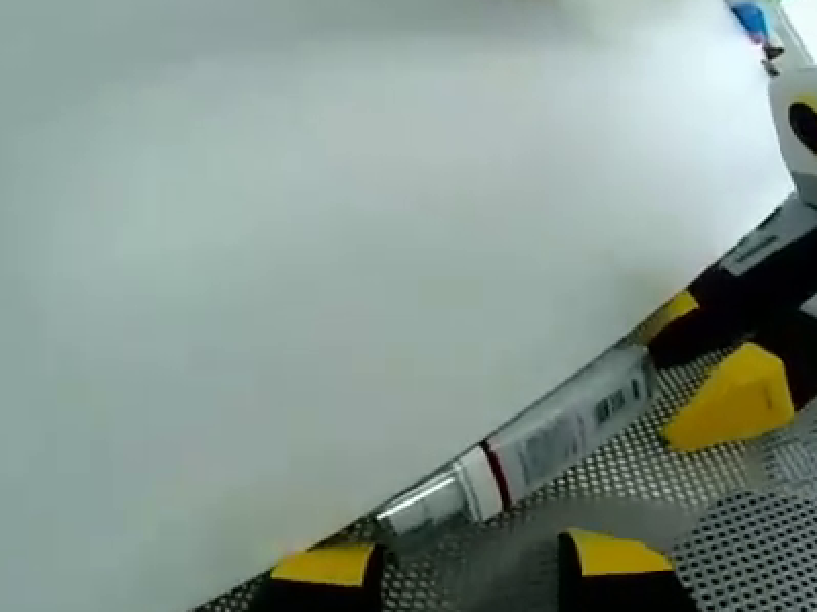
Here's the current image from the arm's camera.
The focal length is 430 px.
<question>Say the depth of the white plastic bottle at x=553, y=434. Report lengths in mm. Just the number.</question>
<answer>136</answer>
